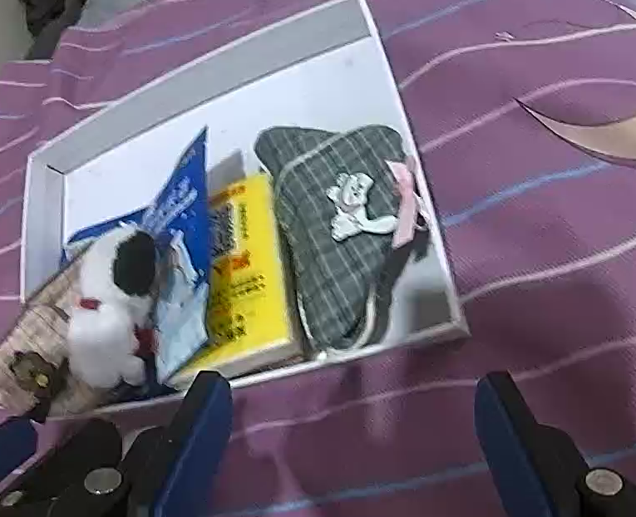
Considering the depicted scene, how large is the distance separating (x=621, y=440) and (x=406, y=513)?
8.9 centimetres

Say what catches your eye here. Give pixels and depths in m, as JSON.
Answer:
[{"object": "grey-green plaid pouch", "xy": [332, 232], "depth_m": 0.212}, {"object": "white plush dog", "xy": [104, 319], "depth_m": 0.216}, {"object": "bear", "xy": [29, 365], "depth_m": 0.247}, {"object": "white box", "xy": [208, 78], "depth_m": 0.301}]

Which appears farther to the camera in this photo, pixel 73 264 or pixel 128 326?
pixel 73 264

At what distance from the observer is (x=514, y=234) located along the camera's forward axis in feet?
0.714

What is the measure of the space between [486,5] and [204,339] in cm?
23.4

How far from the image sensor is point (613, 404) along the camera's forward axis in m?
0.164

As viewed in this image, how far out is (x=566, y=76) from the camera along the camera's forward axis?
0.219 meters

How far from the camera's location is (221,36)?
0.366 m

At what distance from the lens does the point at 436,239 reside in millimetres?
205

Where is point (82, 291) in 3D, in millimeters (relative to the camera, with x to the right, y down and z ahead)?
(-114, 16, 228)

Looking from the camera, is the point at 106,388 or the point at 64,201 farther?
the point at 64,201

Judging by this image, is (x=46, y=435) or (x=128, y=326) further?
(x=46, y=435)

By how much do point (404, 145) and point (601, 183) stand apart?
3.63 inches

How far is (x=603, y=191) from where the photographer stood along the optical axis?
0.201 metres

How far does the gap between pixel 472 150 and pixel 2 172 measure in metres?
0.408

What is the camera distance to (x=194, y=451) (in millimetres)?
91

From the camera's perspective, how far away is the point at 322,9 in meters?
0.265

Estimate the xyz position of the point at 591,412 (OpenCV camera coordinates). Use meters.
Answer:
(0.103, 0.060, 0.169)
